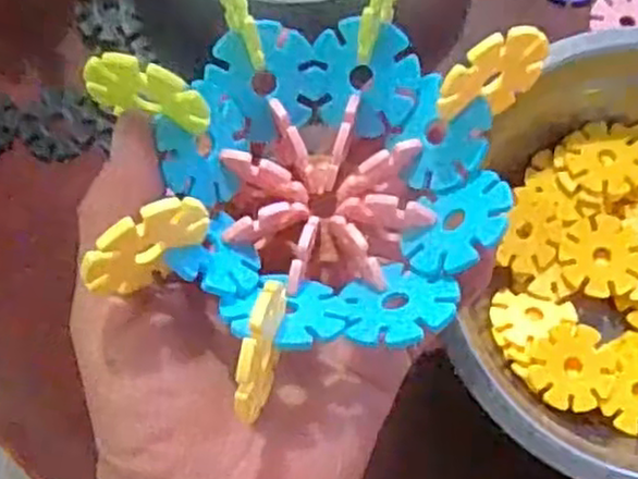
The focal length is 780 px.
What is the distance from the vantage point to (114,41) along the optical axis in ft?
1.12

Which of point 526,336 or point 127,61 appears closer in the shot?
point 127,61

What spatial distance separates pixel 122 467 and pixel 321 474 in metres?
0.05

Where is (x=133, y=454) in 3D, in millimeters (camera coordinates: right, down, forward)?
(-46, 53, 190)

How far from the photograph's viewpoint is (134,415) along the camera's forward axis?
190 millimetres

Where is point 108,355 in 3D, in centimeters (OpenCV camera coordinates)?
(-5.2, 2.8, 19.1)

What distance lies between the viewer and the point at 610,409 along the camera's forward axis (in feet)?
0.94

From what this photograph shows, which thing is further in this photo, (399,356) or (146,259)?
(399,356)

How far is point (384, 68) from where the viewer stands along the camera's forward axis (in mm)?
221

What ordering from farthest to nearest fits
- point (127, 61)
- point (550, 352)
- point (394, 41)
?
1. point (550, 352)
2. point (394, 41)
3. point (127, 61)

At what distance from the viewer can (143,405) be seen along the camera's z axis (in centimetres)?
19.0

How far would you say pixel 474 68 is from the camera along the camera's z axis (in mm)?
201

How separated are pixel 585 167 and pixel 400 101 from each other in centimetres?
11.8

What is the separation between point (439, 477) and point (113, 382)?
0.15 metres

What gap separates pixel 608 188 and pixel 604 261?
2.8cm

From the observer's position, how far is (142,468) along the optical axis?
19.0 centimetres

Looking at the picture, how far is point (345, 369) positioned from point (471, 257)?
5.1 cm

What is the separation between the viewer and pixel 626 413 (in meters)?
0.28

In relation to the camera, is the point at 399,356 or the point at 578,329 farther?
the point at 578,329

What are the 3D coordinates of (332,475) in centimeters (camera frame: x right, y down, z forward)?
(0.4, 6.3, 20.5)

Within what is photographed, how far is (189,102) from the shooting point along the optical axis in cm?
19.0

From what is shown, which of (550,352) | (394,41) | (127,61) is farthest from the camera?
(550,352)

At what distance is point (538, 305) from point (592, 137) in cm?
7.1
